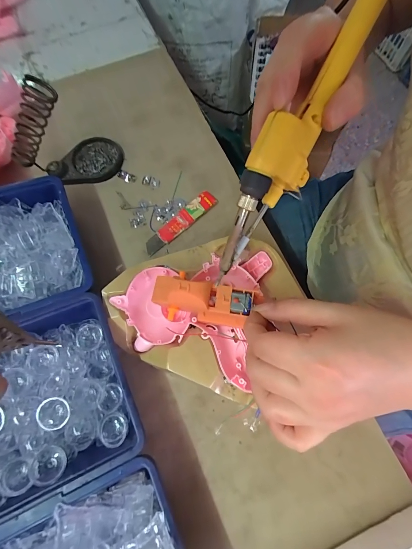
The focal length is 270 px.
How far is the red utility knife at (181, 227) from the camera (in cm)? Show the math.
Edges: (146, 251), (212, 195)
True size across the view: about 10.6 cm
Apparent size = sqrt((212 - 146)^2 + (251 - 195)^2) = 87 px
Distance = focal length * true size / apparent size = 270 * 10.6 / 87 = 32.9 cm
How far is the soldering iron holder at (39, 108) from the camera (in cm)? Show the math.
Edges: (21, 83), (121, 170)
True size across the view: about 15.3 cm
Apparent size = sqrt((121 - 21)^2 + (170 - 83)^2) = 133 px
Distance = focal length * true size / apparent size = 270 * 15.3 / 133 = 31.1 cm
